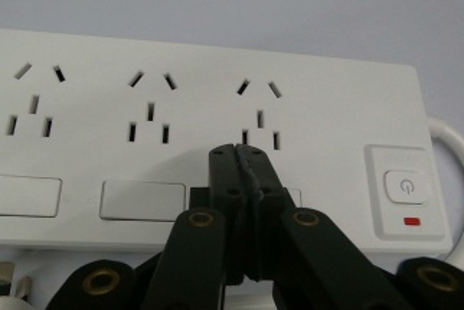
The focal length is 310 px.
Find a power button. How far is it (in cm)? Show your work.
Position in the image: (407, 186)
Edges: (407, 172), (407, 204)
Apparent size = 204 - 172 = 32 px
Physical size ≈ 1.3 cm
Depth = focal length * physical size / apparent size = 310 * 1.3 / 32 = 12.6 cm
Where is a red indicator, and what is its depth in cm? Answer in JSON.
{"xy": [411, 222], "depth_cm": 11.9}
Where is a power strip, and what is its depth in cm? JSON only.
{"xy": [68, 126], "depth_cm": 11.8}
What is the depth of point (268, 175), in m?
0.086
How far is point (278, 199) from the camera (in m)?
0.078
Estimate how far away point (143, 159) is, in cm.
11.7
